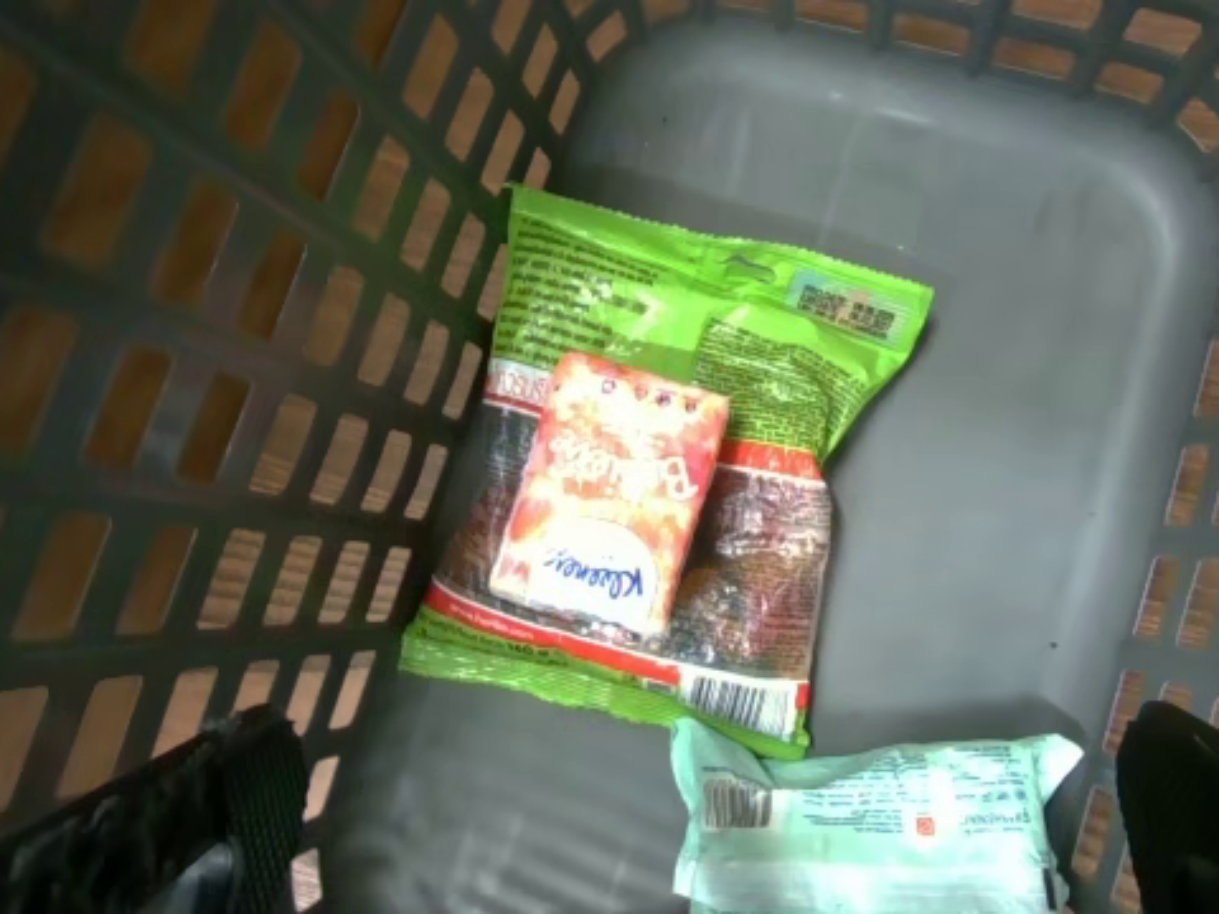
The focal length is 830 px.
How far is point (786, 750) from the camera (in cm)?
26.4
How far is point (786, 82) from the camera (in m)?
0.307
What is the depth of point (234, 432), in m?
0.192
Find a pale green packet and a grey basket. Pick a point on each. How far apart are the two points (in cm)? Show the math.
Pale green packet: at (897, 828), depth ≈ 24.0 cm
Grey basket: at (1189, 186), depth ≈ 27.9 cm
Gap in the image plane ≈ 22.9 cm
Depth gap = 27.9 − 24.0 = 3.9 cm
Total distance = √(gap in the image plane² + depth gap²) = √(22.9² + 3.9²) = 23.2 cm
